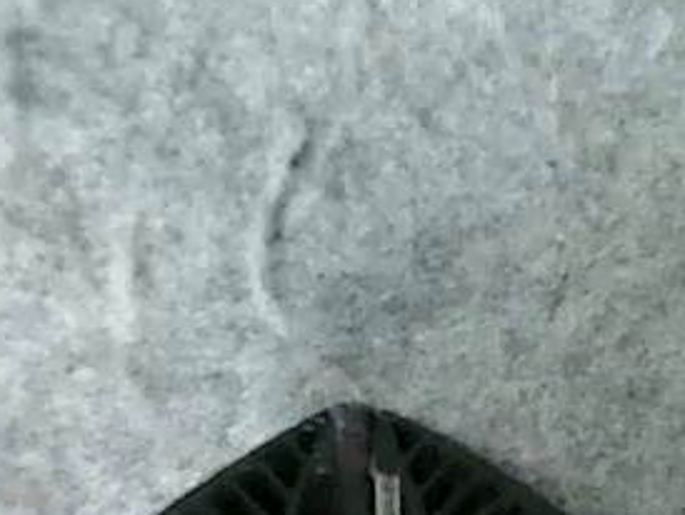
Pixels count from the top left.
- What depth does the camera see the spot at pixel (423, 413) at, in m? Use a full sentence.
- Along the camera's viewing axis, the spot at pixel (423, 413) is 0.119 metres out.
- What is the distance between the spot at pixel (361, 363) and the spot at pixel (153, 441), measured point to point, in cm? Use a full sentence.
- The real-world distance between the spot at pixel (361, 363) and the spot at pixel (153, 441) is approximately 2.3 centimetres.
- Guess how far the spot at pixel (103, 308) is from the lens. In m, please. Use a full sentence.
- The spot at pixel (103, 308) is at a depth of 0.116 metres.
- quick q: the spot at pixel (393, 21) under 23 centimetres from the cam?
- Yep
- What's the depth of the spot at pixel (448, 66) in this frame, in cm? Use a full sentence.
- From where the picture was taken, the spot at pixel (448, 66) is about 11.0 centimetres away.
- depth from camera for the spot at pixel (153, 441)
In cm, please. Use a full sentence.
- The spot at pixel (153, 441) sits 12.0 centimetres from the camera.
